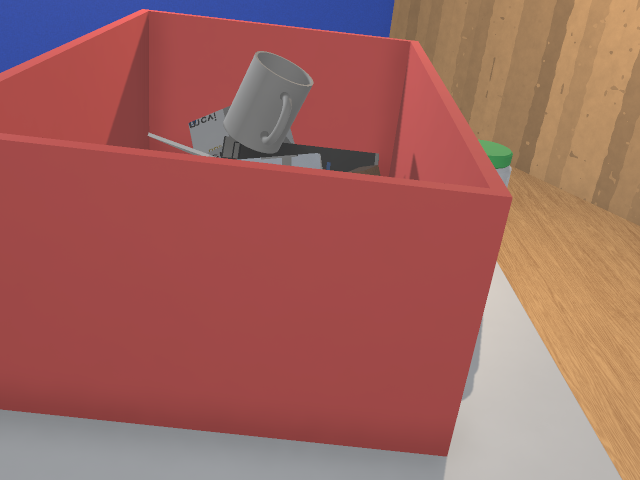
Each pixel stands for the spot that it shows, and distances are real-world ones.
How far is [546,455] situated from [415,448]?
0.109 meters

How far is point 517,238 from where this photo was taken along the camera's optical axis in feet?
9.985

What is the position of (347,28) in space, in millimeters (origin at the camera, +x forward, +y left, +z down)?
(4593, -190, -1459)

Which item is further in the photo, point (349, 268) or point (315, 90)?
point (315, 90)

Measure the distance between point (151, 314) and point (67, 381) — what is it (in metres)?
0.093

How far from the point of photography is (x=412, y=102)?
86.3cm

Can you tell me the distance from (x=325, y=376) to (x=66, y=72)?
1.367 ft

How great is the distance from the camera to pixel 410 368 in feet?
1.592

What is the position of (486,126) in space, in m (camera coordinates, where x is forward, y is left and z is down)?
(4.129, -1.032, -0.704)

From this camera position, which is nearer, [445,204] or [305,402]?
[445,204]

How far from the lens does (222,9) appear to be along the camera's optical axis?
407.6 cm

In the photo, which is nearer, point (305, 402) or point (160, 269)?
point (160, 269)

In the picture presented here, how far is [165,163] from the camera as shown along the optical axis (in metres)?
0.423

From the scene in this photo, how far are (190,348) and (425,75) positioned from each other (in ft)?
1.486

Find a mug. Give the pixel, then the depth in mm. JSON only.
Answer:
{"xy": [267, 102], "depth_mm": 770}

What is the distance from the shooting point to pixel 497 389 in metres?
0.605

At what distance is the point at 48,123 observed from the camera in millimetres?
642

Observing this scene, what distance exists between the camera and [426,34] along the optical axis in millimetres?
4468
